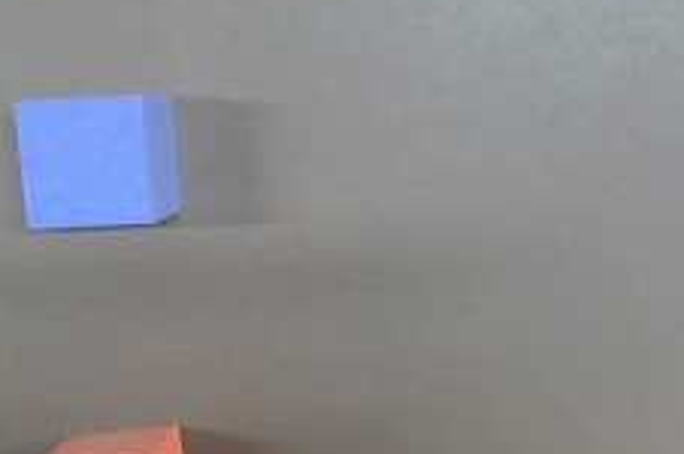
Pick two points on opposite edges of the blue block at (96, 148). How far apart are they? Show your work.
True size ≈ 5.9 cm
Opposite edges: (94, 99), (101, 226)
Apparent size = sqrt((101 - 94)^2 + (226 - 99)^2) = 127 px
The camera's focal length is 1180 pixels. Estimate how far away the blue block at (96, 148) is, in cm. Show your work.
Distance = focal length * true size / apparent size = 1180 * 5.9 / 127 = 54.8 cm
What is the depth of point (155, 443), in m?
0.615
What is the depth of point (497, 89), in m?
0.600
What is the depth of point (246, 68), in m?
0.599
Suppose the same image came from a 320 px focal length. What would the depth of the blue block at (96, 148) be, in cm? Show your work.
Distance = focal length * true size / apparent size = 320 * 5.9 / 127 = 14.9 cm
